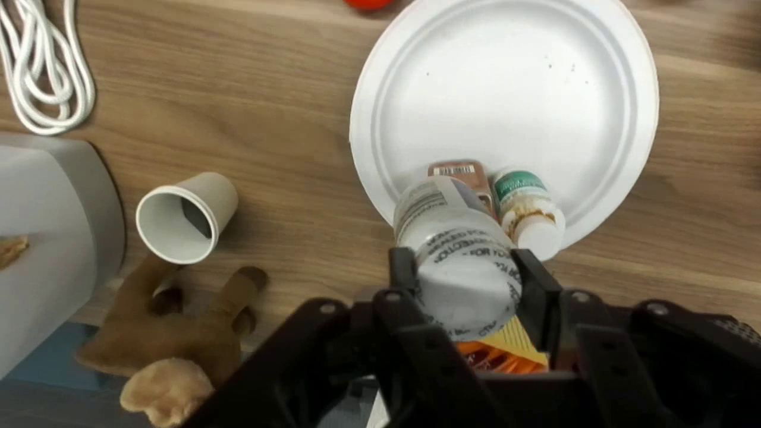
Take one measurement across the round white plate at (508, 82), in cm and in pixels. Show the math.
Actual size ≈ 21.9 cm
Opposite edges: (351, 123), (656, 123)
Apparent size = 656 - 351 = 305 px
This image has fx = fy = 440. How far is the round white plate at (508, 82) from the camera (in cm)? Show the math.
Depth = focal length × actual size / apparent size = 440 × 21.9 / 305 = 31.6 cm
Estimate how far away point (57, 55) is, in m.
0.349
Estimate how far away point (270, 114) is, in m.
0.354
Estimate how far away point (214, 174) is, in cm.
37.8
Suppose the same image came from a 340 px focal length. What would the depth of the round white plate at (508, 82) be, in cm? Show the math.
Depth = focal length × actual size / apparent size = 340 × 21.9 / 305 = 24.4 cm
